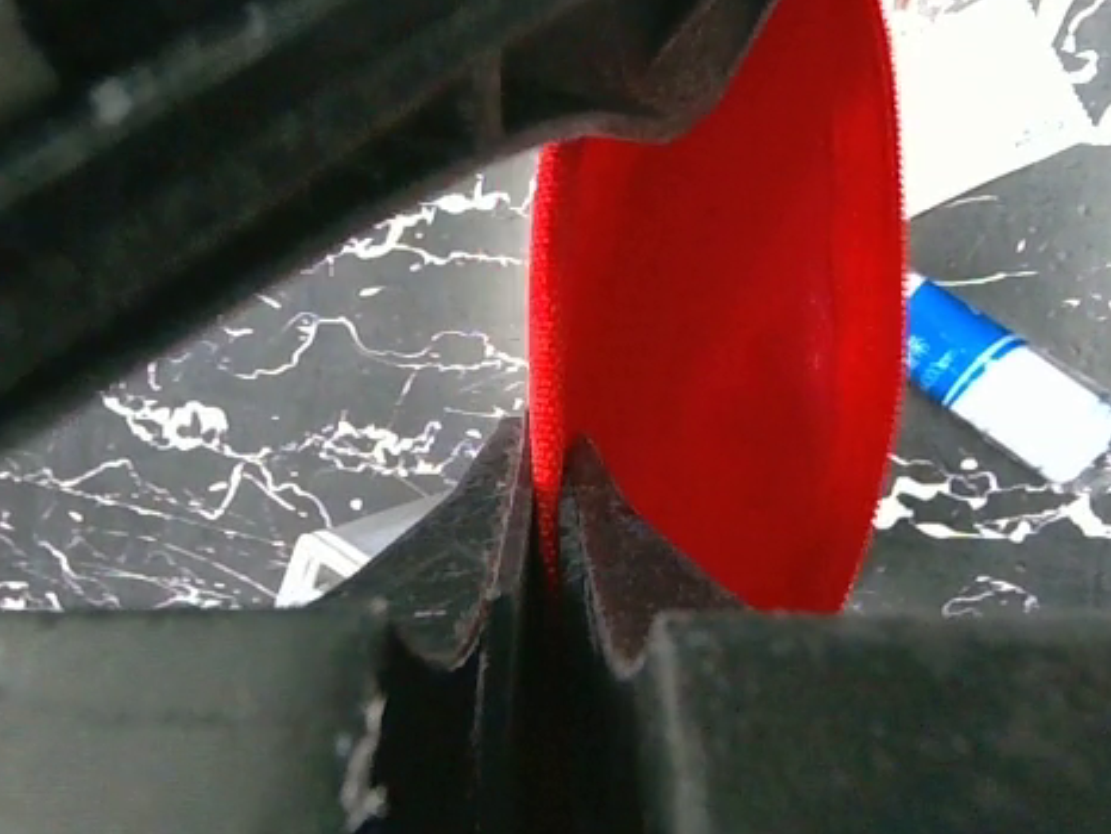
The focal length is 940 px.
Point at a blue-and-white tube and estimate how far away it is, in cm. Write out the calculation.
Position in the image: (1045, 418)
Endpoints: (970, 423), (1024, 345)
Apparent size = √((1024 - 970)² + (423 - 345)²) = 95 px
Physical size ≈ 3.0 cm
Distance = focal length · physical size / apparent size = 940 · 3.0 / 95 = 29.7 cm
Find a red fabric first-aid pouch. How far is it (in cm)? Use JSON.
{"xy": [716, 270], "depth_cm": 16.2}
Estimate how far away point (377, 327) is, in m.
0.441
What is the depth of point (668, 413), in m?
0.158
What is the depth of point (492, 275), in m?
0.414
